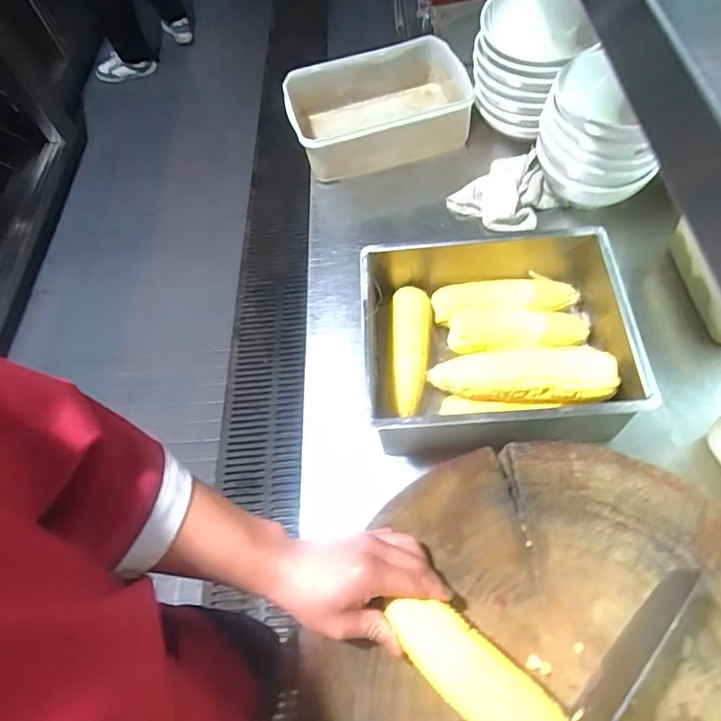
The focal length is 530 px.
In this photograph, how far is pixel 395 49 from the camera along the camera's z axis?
0.896 m

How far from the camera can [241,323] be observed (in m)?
1.752

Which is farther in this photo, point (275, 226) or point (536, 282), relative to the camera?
point (275, 226)

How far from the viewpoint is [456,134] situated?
0.851 meters

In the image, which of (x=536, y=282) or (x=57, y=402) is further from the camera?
(x=536, y=282)

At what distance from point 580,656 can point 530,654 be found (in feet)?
0.143

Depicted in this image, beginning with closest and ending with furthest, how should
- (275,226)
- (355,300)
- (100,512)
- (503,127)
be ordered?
(100,512), (355,300), (503,127), (275,226)

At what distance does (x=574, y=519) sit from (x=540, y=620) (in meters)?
0.096

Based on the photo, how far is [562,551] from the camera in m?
0.506

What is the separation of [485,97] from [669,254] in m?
0.381

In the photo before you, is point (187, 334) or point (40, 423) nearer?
point (40, 423)

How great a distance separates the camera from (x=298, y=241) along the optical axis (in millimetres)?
1866

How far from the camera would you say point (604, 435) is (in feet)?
2.015

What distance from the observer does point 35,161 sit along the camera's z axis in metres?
2.080

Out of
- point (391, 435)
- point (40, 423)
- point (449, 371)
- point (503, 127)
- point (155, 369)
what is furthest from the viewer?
point (155, 369)

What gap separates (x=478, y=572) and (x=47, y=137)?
7.596 ft

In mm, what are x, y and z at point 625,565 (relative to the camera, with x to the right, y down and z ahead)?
(248, 190, 495)

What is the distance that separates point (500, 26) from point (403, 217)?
13.10 inches

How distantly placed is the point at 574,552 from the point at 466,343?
0.262 meters

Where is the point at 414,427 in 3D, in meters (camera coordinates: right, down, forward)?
(0.057, 0.068, 0.553)

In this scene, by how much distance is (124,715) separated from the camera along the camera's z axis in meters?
0.273

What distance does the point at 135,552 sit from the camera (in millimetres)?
412

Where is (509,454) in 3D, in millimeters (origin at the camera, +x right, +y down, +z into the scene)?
(155, 96, 550)
